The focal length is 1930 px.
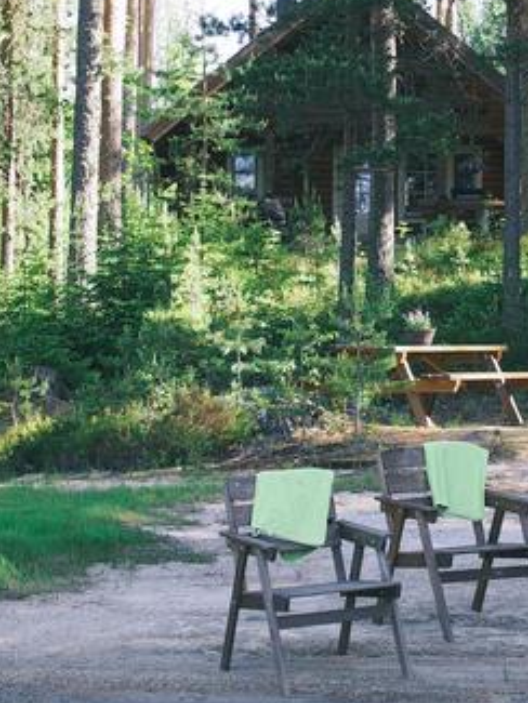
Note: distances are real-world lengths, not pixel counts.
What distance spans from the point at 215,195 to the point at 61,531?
1408 cm

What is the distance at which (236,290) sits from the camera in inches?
1012

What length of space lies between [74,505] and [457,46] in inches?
809

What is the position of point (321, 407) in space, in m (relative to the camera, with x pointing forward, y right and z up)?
(22.97, 0.68, -0.67)

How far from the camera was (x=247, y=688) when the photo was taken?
1024cm

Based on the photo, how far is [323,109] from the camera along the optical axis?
107 ft

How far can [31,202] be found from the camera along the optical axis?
40.9 m

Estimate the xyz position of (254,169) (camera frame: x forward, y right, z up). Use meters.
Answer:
(45.11, -0.23, 4.26)

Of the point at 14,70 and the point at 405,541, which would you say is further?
the point at 14,70

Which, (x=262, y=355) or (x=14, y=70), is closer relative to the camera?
(x=262, y=355)

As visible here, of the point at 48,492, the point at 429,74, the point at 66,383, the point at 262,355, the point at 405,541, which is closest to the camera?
the point at 405,541

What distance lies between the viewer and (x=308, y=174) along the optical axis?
143 ft

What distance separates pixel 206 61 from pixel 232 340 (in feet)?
53.1

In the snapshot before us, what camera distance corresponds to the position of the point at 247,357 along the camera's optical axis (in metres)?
24.3

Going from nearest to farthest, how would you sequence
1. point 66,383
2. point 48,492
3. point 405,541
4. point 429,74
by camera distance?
point 405,541, point 48,492, point 66,383, point 429,74

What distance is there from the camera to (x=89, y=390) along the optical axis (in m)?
23.9

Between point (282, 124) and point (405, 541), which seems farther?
point (282, 124)

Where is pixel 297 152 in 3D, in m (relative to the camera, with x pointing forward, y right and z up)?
(43.68, 0.76, 4.53)

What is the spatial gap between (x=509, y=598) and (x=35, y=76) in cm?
2680

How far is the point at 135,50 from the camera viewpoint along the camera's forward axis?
179 feet

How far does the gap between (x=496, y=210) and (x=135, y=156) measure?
9113 millimetres

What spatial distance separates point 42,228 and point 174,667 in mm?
28963

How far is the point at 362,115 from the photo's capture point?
33749 millimetres
